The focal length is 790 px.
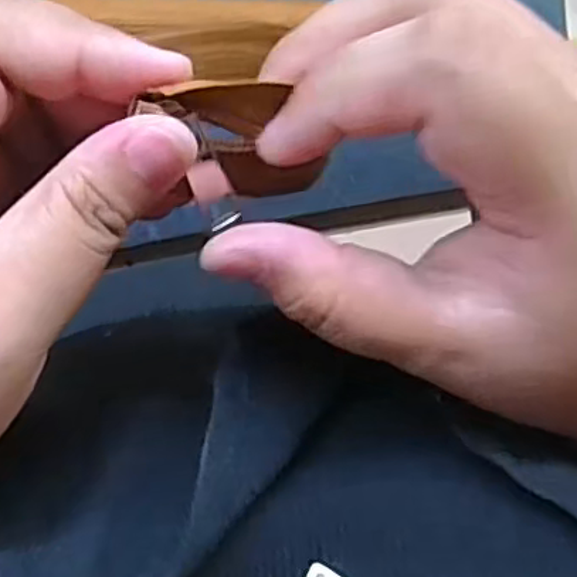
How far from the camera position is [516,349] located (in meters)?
0.186

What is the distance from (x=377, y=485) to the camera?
0.690 ft

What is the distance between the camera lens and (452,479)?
0.210 metres

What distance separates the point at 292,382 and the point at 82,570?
0.251 ft

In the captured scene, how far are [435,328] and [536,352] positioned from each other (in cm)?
2.2

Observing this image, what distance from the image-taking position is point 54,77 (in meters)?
0.158

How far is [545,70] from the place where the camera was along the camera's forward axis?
16.6 cm

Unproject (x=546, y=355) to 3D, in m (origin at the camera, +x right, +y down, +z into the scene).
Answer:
(0.055, 0.015, 0.187)

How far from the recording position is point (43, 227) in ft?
0.522

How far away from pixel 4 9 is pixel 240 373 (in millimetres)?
105

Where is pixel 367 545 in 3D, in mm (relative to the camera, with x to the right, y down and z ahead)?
(19, 65, 205)

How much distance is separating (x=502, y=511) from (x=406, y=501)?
2.2 centimetres

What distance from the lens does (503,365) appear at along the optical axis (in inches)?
7.49

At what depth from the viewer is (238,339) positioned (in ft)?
0.689

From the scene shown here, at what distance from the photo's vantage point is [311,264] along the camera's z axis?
179mm

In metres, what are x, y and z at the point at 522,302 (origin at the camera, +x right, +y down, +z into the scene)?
(0.048, 0.003, 0.181)
